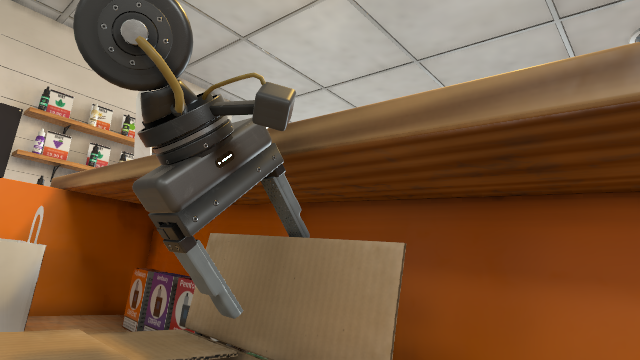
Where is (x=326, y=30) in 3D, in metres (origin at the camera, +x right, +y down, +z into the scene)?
(0.029, -0.668, 1.727)

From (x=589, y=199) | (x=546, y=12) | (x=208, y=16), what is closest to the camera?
(x=589, y=199)

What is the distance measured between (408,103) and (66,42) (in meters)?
2.178

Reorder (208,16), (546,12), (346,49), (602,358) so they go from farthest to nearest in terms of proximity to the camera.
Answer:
1. (346,49)
2. (208,16)
3. (546,12)
4. (602,358)

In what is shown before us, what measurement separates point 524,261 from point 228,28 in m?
1.705

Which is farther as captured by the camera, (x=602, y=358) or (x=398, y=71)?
(x=398, y=71)

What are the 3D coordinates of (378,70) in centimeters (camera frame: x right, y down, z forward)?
(30.6, -57.3, 202.0)

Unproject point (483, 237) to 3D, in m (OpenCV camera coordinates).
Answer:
(0.198, 0.070, 0.468)

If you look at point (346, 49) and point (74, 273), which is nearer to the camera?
point (74, 273)

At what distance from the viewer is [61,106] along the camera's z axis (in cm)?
184.0

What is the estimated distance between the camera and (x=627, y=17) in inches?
56.71

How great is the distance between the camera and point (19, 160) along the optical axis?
174.7cm

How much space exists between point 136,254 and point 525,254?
91.5 centimetres

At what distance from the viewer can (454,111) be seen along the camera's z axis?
277mm

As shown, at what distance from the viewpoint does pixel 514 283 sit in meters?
0.434

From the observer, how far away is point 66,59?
1.911 m

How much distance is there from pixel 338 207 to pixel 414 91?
5.728 feet

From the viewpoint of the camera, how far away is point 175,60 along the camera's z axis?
0.259 m

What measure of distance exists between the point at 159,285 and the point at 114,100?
5.444 ft

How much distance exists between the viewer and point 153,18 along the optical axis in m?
0.248

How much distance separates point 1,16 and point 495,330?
226.6cm

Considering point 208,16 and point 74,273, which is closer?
point 74,273

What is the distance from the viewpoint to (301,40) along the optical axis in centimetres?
182.7
